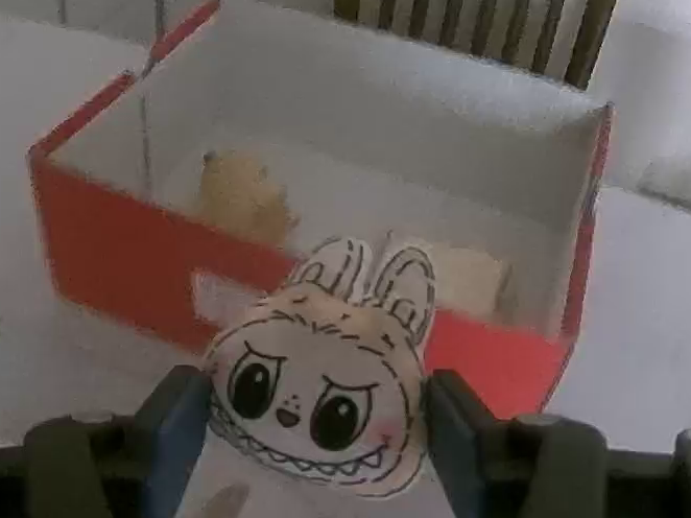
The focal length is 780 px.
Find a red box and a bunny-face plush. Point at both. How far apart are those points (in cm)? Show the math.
Red box: pixel (384, 134), depth ≈ 53.9 cm
Bunny-face plush: pixel (314, 374), depth ≈ 14.0 cm
Difference in the image plane ≈ 9.2 cm
Depth difference = 53.9 − 14.0 = 39.9 cm
Total distance = √(difference in the image plane² + depth difference²) = √(9.2² + 39.9²) = 40.9 cm
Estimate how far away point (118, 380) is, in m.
0.407
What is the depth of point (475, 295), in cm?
44.0
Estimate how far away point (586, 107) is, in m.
0.465
